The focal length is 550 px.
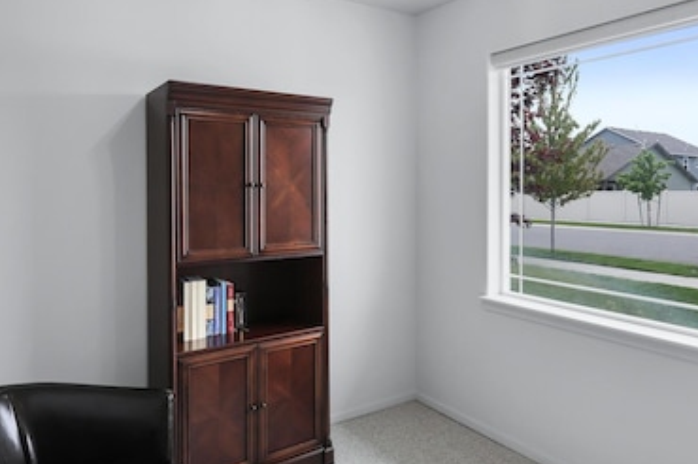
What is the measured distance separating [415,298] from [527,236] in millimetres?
981

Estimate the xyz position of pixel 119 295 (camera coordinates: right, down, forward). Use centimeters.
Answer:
(-112, 30, 282)

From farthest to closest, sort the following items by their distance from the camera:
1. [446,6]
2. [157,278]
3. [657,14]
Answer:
1. [446,6]
2. [157,278]
3. [657,14]

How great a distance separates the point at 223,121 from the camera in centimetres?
262

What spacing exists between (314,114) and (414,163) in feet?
3.68

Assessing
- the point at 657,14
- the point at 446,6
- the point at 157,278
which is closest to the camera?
the point at 657,14

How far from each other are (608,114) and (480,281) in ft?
3.99

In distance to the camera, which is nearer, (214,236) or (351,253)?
(214,236)

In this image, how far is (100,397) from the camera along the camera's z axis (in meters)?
2.17

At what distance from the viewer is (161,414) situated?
7.09 feet

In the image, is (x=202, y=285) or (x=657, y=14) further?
(x=202, y=285)

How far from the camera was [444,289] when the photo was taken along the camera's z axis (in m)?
3.61

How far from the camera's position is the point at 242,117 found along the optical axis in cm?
266

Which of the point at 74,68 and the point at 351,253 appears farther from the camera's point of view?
the point at 351,253

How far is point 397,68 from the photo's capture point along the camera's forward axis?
12.0 ft

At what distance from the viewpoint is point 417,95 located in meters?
3.75

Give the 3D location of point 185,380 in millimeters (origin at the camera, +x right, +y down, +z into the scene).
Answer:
(-732, 664, 2599)

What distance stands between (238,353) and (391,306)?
131 centimetres

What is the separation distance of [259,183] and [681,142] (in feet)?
6.60

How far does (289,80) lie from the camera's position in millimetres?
3279

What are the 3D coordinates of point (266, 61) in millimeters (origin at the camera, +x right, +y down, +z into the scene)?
(-474, -1007, 3191)

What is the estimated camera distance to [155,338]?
274 cm

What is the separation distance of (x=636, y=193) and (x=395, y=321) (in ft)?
5.87
